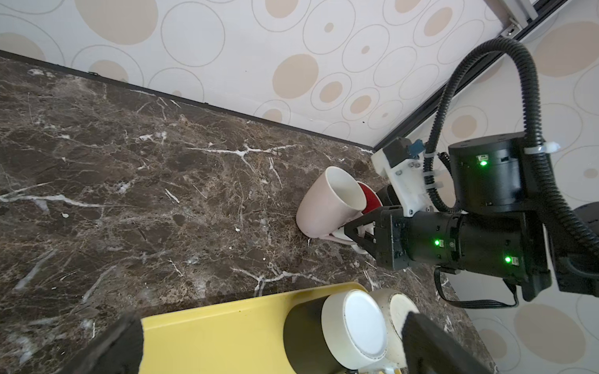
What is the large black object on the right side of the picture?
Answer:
It is a robotic arm.
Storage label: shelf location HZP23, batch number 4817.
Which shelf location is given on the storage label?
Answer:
The shelf location given is HZP23.
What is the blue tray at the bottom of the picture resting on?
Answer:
The tray is yellow rather than blue, and it rests on a dark brown marbled surface.
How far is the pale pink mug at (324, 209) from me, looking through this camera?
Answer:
Around 0.411 meters
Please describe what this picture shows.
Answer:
A black robotic arm with green lights reaches towards cups on a dark marbled surface, with more cups on a yellow tray nearby and a wall patterned with circles behind.
